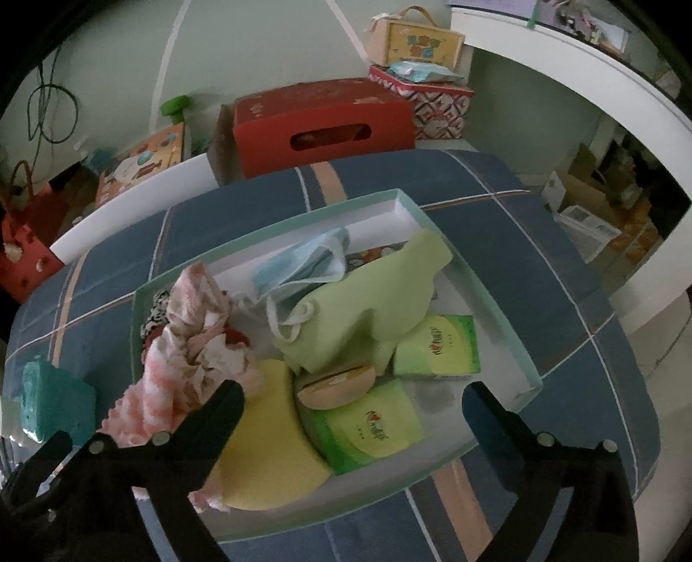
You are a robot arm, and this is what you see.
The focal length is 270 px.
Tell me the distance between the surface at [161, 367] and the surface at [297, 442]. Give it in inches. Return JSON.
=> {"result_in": 3.5}
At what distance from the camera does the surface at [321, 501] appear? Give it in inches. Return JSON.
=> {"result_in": 5.8}
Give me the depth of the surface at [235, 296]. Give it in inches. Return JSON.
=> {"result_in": 8.7}
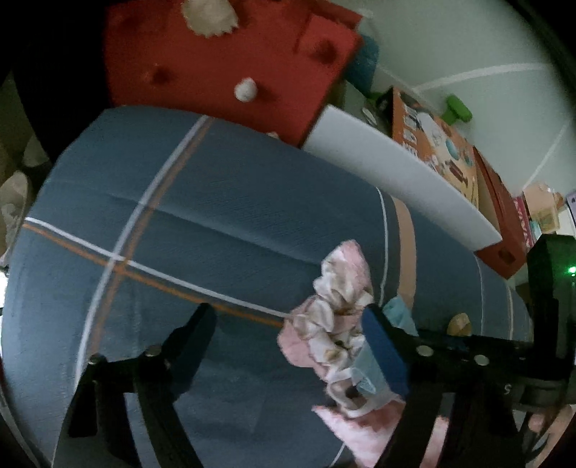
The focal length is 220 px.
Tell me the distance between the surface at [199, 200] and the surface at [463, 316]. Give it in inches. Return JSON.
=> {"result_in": 11.4}
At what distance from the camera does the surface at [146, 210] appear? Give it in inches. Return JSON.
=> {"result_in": 5.1}
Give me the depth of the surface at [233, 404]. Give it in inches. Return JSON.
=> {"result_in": 4.3}
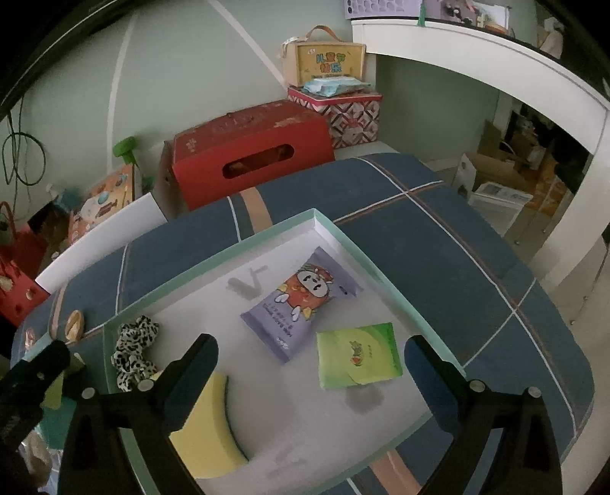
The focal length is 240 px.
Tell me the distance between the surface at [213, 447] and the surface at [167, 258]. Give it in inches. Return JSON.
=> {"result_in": 9.5}
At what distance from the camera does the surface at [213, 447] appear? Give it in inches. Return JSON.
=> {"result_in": 4.8}
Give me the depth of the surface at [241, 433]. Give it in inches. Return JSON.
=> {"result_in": 6.1}
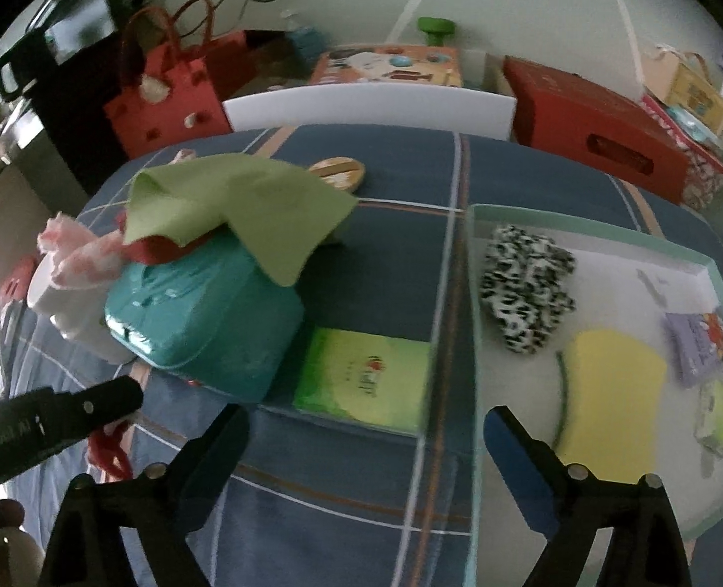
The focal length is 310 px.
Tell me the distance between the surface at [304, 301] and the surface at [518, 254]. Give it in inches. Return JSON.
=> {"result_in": 5.3}
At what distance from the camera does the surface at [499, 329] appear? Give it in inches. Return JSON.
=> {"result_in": 6.6}
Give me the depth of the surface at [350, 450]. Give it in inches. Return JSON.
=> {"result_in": 5.6}
